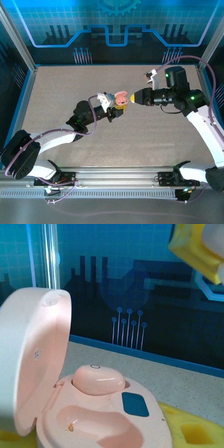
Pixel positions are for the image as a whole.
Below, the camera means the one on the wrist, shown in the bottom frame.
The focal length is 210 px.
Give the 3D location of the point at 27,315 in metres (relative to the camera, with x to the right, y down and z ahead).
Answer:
(-0.019, -0.005, 0.045)

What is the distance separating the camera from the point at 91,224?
25.40 inches

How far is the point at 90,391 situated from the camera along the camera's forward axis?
0.07 metres

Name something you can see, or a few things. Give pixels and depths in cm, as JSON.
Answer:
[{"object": "empty well", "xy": [95, 426], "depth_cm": 6.1}, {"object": "seated earbud", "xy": [98, 378], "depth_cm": 7.7}]

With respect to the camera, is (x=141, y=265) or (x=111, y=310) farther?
(x=111, y=310)

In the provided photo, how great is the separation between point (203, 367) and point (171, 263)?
1.080 ft

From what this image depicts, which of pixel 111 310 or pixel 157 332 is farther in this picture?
pixel 111 310

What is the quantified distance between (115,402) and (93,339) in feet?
2.42

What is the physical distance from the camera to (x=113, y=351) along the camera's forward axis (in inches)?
30.19

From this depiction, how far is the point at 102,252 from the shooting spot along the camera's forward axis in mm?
663

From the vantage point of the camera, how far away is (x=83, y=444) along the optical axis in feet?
0.15

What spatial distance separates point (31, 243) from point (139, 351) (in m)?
0.51

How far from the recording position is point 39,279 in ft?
2.37

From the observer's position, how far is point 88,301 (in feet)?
2.46

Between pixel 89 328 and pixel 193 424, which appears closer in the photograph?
pixel 193 424

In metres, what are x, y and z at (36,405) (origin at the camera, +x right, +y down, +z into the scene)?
(-0.022, 0.021, 0.059)

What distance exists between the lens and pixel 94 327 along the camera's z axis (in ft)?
2.56

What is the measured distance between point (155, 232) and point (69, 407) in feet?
2.04
